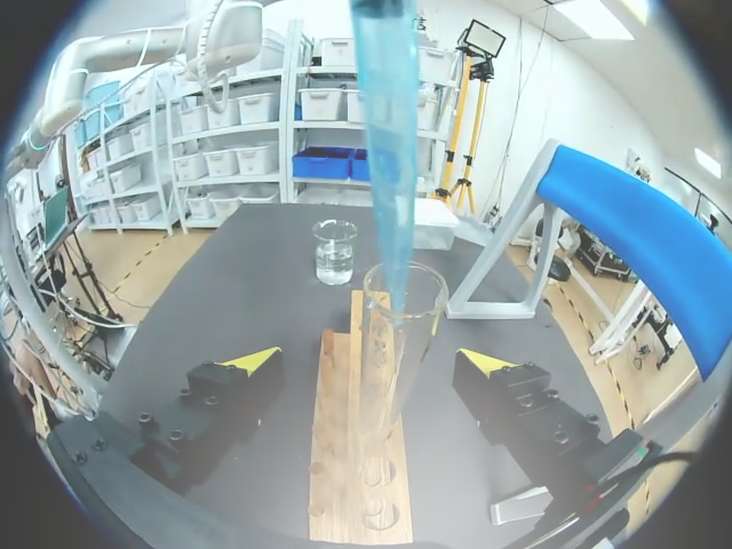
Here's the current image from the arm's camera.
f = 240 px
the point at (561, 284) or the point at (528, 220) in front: point at (561, 284)
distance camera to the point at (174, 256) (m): 1.59
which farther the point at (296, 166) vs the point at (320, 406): point at (296, 166)
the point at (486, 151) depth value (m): 1.99
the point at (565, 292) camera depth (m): 1.70
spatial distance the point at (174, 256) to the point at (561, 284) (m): 3.57
